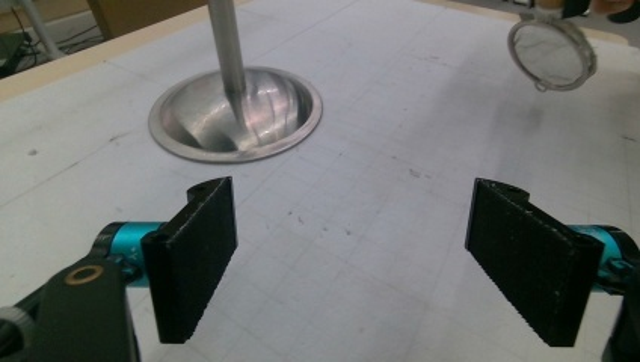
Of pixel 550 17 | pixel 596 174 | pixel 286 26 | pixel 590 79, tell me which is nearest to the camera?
pixel 550 17

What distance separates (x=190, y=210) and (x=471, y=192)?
20.1 centimetres

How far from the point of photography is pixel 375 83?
0.33 meters

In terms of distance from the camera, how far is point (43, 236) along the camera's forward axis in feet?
0.63

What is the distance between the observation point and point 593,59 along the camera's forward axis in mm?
233

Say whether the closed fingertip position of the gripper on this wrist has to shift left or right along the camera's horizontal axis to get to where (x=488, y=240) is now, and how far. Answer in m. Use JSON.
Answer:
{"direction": "right", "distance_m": 0.037}

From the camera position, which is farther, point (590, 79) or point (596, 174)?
point (590, 79)

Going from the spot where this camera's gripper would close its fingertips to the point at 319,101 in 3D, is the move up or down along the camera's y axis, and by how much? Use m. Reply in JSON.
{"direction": "up", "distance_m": 0.077}

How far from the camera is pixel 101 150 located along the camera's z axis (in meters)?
0.25

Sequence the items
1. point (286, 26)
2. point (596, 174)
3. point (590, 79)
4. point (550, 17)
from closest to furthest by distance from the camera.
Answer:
point (550, 17) < point (596, 174) < point (590, 79) < point (286, 26)

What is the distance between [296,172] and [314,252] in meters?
0.07

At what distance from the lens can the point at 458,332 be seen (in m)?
0.16

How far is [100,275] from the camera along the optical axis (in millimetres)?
62

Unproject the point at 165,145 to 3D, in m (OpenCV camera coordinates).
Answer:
(-0.117, -0.026, 0.248)

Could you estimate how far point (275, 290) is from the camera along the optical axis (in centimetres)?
17.2

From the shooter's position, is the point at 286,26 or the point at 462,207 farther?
the point at 286,26

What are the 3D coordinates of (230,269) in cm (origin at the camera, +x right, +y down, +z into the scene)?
(-4.9, 5.0, 18.1)

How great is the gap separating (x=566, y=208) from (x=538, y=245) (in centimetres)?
19.0

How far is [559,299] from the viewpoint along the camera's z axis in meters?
0.07

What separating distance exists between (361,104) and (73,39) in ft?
7.35

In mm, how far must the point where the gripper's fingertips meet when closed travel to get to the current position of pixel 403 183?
129

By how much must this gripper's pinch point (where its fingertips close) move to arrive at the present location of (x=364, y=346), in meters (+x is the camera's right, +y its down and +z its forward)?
(0.011, 0.072, 0.041)

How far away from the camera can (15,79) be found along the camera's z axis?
1.091 ft

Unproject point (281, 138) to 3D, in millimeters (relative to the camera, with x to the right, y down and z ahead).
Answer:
(-29, -33, 258)

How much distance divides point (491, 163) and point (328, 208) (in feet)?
0.44

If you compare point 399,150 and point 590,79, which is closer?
point 399,150
